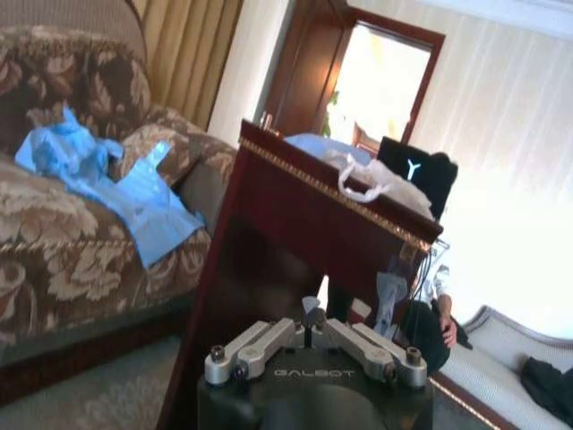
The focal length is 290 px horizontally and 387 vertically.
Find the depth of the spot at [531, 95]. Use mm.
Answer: 2540 millimetres
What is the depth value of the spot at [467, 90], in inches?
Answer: 108.8 inches
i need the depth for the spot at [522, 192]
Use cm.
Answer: 254.8 centimetres
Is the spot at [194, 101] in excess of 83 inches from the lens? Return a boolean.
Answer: true
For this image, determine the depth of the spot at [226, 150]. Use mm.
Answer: 1466 millimetres
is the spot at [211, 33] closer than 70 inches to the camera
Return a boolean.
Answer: false
